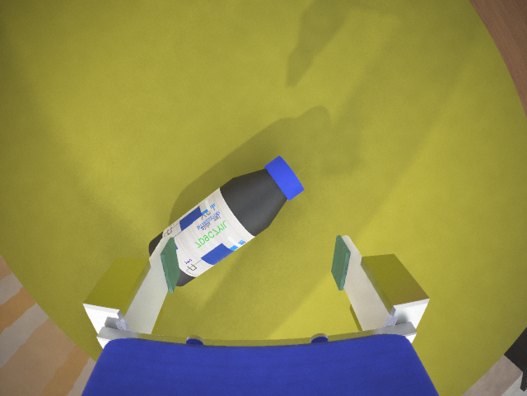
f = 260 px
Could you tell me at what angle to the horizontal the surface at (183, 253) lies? 8°.
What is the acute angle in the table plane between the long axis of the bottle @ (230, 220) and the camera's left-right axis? 36°.
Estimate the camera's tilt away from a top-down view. 12°.
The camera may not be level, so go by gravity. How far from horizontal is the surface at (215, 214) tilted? 30°.
